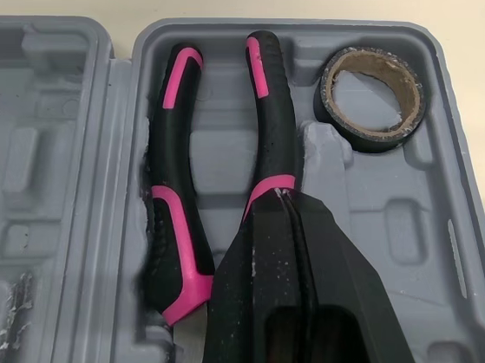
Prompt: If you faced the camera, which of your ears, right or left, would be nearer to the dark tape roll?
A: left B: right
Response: A

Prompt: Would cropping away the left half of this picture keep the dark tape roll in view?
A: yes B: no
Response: A

